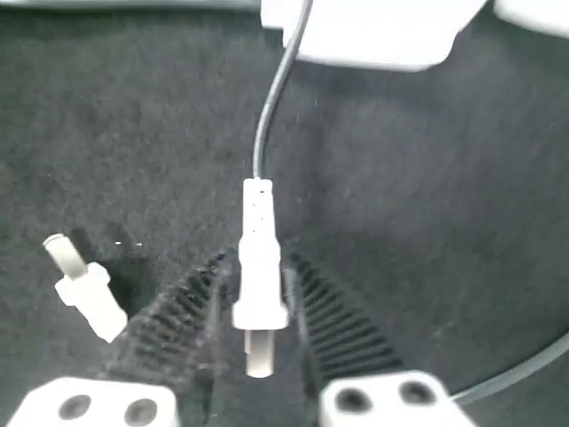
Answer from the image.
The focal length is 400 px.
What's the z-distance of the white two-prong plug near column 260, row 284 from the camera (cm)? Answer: I'd say 11.1cm.
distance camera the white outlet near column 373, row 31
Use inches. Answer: I'd estimate 4.7in.
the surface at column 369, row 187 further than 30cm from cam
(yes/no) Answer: no
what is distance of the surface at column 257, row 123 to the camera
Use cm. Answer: I'd estimate 13.7cm.
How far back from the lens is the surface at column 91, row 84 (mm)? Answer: Roughly 133mm.
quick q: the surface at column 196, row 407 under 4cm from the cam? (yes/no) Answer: no
